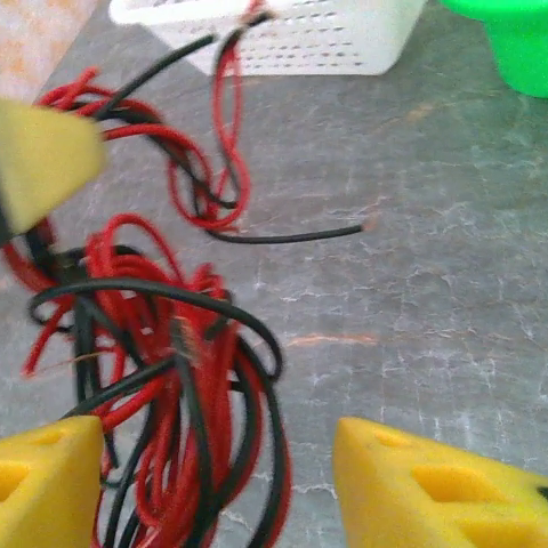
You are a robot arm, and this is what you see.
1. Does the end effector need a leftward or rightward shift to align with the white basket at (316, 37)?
Right
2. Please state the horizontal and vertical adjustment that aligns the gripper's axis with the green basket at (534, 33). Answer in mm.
Right: 156 mm and up: 82 mm
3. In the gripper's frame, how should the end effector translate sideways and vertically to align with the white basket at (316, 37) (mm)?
Right: 68 mm and up: 83 mm
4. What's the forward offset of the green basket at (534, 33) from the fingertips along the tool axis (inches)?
~7.0 in
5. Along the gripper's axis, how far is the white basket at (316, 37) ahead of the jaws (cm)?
~28.1 cm
